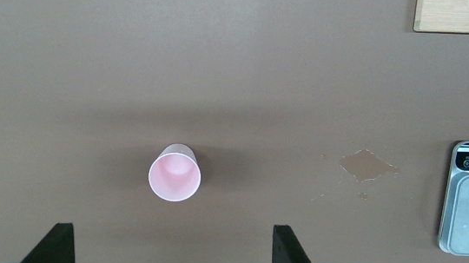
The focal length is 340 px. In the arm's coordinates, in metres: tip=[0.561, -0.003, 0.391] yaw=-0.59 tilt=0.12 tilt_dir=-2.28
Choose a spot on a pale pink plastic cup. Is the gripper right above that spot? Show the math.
Pale pink plastic cup: at (175, 174)
Going straight down, the gripper lands at: (193, 93)
Offset right in the picture ≈ -0.034 m
Offset up in the picture ≈ -0.137 m
Picture right, in the arm's axes = (cos(yaw), sin(yaw)) = (cos(-0.59), sin(-0.59)) = (0.831, -0.556)
Picture up, in the arm's axes = (-sin(yaw), cos(yaw)) = (0.556, 0.831)
Move = offset right · picture right + offset up · picture up = -0.034 · (0.831, -0.556) + (-0.137) · (0.556, 0.831) = (-0.104, -0.095) m
New position = tip + move = (0.561, -0.003) + (-0.104, -0.095) = (0.457, -0.098) m
Length of the move = √((-0.104)² + (-0.095)²) = 0.141 m
Lined up (within 0.02 m)? 0.141 ≥ 0.02, so no
